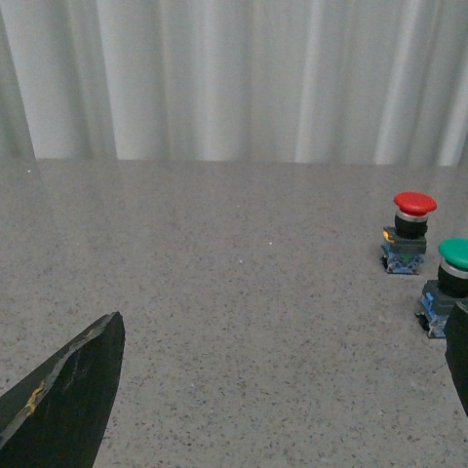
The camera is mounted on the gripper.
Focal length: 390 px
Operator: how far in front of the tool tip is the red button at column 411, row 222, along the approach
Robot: 24.4 cm
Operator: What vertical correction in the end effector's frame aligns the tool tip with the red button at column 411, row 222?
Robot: down 9.8 cm
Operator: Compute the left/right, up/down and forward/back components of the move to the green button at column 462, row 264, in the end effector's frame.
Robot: right 15.0 cm, down 8.6 cm and forward 15.5 cm
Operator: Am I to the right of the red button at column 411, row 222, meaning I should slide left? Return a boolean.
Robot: false
